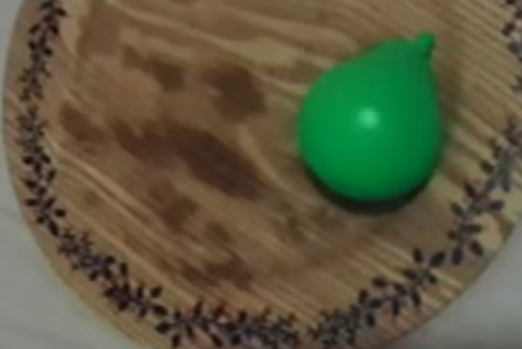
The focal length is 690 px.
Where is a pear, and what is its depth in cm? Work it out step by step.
Position in the image: (370, 121)
Edges: (362, 53), (378, 201)
Apparent size = √((378 - 362)² + (201 - 53)²) = 149 px
Physical size ≈ 7.0 cm
Depth = focal length · physical size / apparent size = 690 · 7.0 / 149 = 32.4 cm
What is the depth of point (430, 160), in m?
0.32
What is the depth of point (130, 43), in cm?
38.9
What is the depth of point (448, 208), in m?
0.35
